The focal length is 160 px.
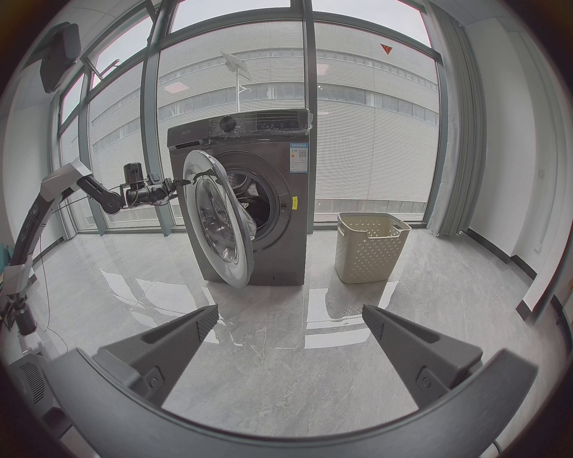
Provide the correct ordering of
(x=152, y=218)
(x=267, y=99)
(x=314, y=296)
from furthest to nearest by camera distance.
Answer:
(x=152, y=218), (x=267, y=99), (x=314, y=296)

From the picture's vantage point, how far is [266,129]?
0.486 metres

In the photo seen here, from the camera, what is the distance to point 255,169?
563 mm

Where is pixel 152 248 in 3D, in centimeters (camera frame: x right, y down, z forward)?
(-127.3, 19.1, 116.3)

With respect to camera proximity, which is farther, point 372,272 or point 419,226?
point 419,226

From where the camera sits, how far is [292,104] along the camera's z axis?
1.047 m

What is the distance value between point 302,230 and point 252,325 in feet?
1.586

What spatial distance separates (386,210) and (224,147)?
62.39 inches

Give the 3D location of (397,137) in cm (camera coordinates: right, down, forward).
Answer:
(100.4, -83.0, 109.7)

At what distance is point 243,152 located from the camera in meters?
0.530

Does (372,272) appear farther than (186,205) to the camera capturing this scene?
Yes

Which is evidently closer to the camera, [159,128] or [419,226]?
[159,128]

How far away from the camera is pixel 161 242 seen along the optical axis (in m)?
1.272

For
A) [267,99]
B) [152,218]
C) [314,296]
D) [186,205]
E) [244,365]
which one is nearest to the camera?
[244,365]

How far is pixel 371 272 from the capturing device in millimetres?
782

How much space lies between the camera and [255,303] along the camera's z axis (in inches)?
28.50

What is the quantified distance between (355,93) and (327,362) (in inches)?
67.42

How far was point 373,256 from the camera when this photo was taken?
735 mm

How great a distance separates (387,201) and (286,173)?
133.2 cm

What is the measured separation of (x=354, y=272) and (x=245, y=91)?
1.538m

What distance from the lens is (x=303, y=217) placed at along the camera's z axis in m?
0.642

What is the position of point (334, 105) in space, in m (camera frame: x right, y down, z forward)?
(0.368, -0.971, 0.986)

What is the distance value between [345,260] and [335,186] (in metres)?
0.774
